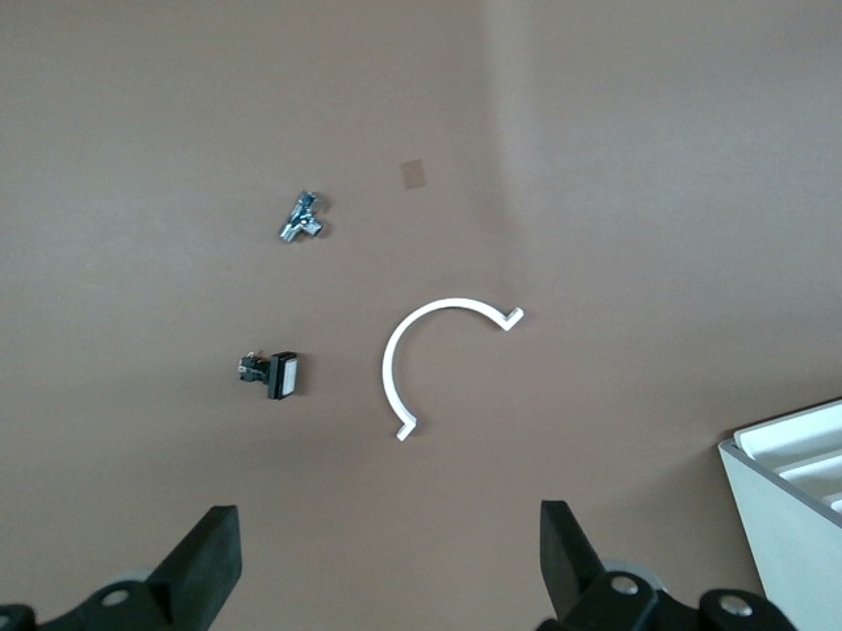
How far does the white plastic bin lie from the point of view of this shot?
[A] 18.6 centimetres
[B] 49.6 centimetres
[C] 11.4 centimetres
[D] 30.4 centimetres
B
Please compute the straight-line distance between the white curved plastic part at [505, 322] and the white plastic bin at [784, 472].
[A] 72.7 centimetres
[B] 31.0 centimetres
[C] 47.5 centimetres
B
